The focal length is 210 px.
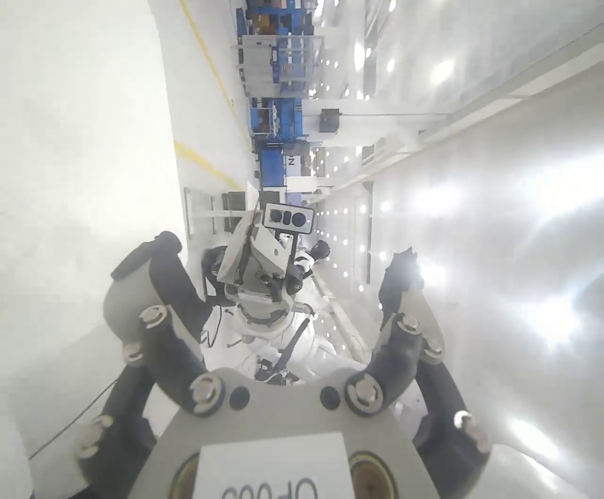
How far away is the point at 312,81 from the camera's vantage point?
4.646 metres

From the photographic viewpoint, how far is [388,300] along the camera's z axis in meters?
0.095

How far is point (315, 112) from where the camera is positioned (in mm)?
5146

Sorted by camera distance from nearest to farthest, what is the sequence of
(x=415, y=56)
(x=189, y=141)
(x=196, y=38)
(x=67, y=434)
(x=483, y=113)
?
(x=67, y=434) < (x=189, y=141) < (x=196, y=38) < (x=483, y=113) < (x=415, y=56)

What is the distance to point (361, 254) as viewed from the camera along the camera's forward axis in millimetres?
6630

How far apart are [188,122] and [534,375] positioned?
5.641m

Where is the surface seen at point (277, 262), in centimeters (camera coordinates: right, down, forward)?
(-1.0, 1.1, 16.0)

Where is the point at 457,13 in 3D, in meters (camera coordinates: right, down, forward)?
(3.076, -4.326, 3.882)

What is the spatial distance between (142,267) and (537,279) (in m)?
4.875

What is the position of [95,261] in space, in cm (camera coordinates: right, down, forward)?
(-27.8, 1.9, 29.9)

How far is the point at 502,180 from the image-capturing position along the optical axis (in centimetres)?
361.6

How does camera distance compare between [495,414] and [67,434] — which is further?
[495,414]

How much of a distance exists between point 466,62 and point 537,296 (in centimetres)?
417.5

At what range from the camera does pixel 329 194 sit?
704.2 centimetres

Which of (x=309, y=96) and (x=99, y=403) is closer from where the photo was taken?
(x=99, y=403)

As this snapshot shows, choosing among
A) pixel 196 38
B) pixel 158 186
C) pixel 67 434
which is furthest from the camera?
pixel 196 38

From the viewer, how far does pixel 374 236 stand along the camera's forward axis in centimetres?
629.1

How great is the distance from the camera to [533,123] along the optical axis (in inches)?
130.36

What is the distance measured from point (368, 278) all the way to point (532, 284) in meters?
3.512

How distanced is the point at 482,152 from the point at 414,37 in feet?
9.668

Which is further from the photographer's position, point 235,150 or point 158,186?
point 235,150

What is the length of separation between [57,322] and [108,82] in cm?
35.8

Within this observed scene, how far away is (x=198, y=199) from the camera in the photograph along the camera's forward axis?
7.088 feet
